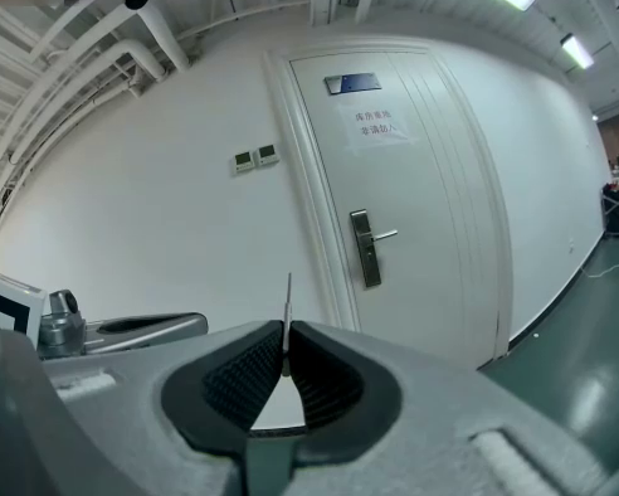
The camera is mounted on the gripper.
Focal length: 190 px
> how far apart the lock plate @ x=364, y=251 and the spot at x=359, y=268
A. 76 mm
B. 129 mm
A. 76 mm
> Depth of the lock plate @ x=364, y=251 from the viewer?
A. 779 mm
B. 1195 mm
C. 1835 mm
A. 779 mm
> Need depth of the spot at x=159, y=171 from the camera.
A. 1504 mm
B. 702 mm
B. 702 mm
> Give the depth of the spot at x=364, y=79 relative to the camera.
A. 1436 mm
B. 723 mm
B. 723 mm
